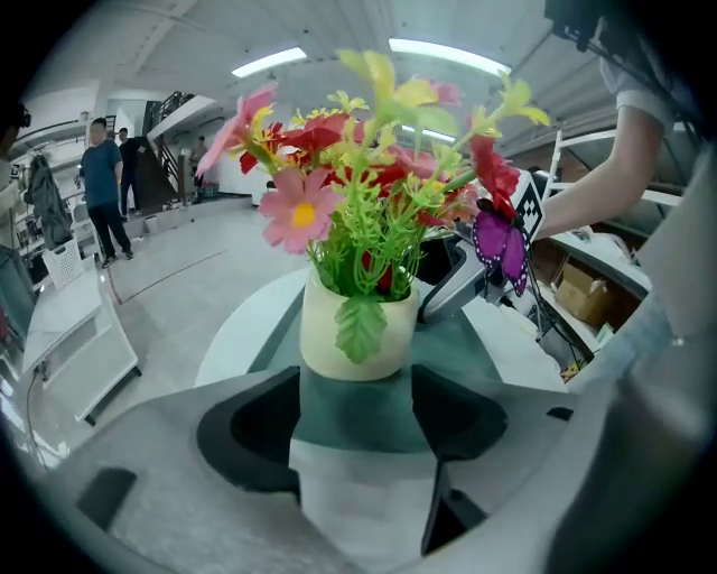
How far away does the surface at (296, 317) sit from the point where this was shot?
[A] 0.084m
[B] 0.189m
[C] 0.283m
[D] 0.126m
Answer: [B]
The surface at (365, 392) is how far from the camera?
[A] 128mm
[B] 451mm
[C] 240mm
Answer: [A]
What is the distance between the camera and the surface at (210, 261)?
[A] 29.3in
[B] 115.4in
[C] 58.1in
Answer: [C]
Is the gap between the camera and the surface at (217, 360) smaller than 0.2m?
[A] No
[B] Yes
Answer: [B]
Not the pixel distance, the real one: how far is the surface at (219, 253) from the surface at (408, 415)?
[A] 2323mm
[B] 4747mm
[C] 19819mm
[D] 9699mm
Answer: [A]
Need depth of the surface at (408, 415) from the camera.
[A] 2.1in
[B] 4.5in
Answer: [B]
